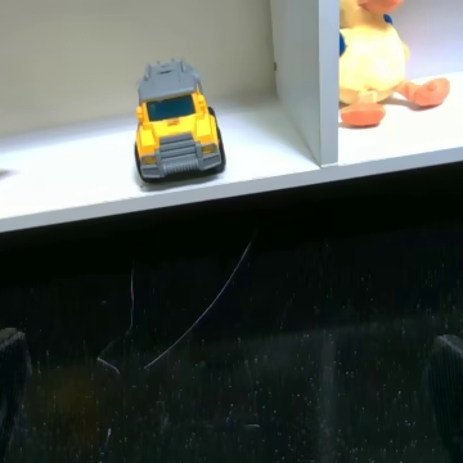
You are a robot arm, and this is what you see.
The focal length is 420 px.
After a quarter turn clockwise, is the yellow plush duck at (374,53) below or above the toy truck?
below
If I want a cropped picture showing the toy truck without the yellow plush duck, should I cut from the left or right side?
right
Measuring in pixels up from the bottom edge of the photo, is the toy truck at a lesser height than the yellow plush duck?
yes
